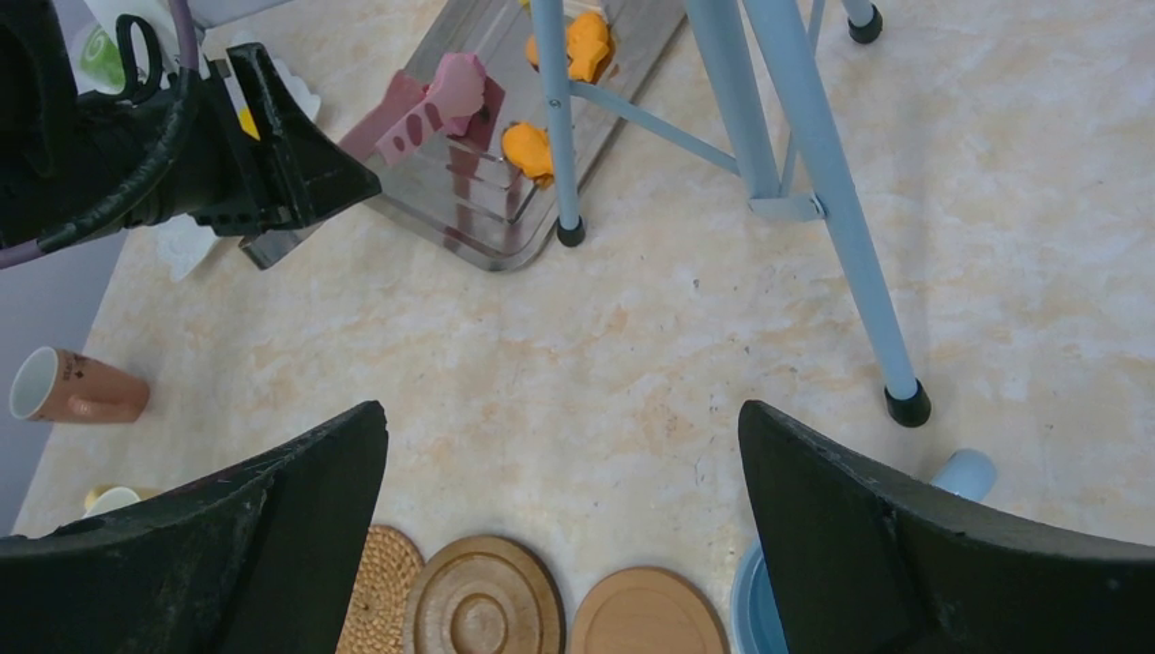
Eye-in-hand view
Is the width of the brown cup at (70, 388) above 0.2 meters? Nope.
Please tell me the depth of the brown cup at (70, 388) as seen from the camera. 0.530 meters.
